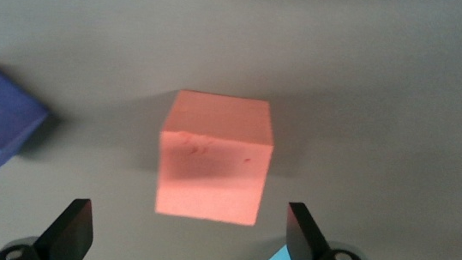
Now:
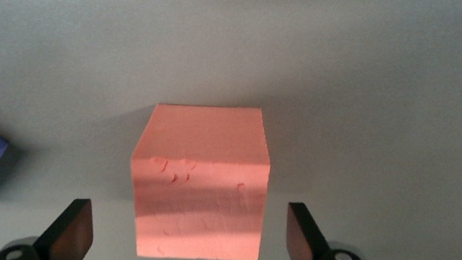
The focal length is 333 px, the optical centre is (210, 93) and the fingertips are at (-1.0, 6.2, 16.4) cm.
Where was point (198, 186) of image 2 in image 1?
[213, 158]
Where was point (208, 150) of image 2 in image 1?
[224, 130]
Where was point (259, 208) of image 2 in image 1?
[260, 181]
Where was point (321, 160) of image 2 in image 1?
[315, 149]
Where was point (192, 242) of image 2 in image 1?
[202, 204]
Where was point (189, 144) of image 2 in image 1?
[208, 124]
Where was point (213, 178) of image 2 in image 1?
[226, 152]
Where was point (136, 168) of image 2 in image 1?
[164, 139]
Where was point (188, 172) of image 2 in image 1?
[205, 146]
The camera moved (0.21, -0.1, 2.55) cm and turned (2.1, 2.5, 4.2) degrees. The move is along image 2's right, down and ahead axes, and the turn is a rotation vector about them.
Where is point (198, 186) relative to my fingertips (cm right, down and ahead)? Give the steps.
Match in image 1: (213, 158)
Lens distortion: small
Corrected for the turn = (213, 158) rotated by (-2.1, -2.5, -4.2) degrees = (204, 171)
Disparity in y = 171 - 186 = -15 px
Pixels from centre = 171 - 93 = 78 px
Depth = (focal length * move down - pixels from centre * move ahead) / disparity = (333 * (-0.1) - 78 * 2.55) / (-15) = (-33.3 - 198.9) / (-15) = -232.2 / (-15) = 15.5 cm
Right of the camera = (x - centre x) * depth / focal length = (198 - 210) * 15.5 / 333 = -0.6 cm
Down from the camera = (y - centre y) * depth / focal length = (186 - 93) * 15.5 / 333 = 4.3 cm
Offset = (right, down, depth) - fingertips = (-0.6, 4.3, 15.5) - (-1.0, 6.2, 16.4) = (0.4, -1.9, -0.9) cm
Between the fingers? no
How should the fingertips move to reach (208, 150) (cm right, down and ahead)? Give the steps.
Match in image 1: (224, 130)
Lens distortion: small
Corrected for the turn = (224, 130) rotated by (-2.1, -2.5, -4.2) degrees = (213, 142)
Disparity in y = 142 - 150 = -8 px, too small to triangulate
Depth: about 15.6 cm
Right of the camera = (x - centre x) * depth / focal length = (208 - 210) * 15.6 / 333 = -0.1 cm
Down from the camera = (y - centre y) * depth / focal length = (150 - 93) * 15.6 / 333 = 2.7 cm
Offset = (right, down, depth) - fingertips = (-0.1, 2.7, 15.6) - (-1.0, 6.2, 16.4) = (0.9, -3.5, -0.8) cm
Between the fingers? no
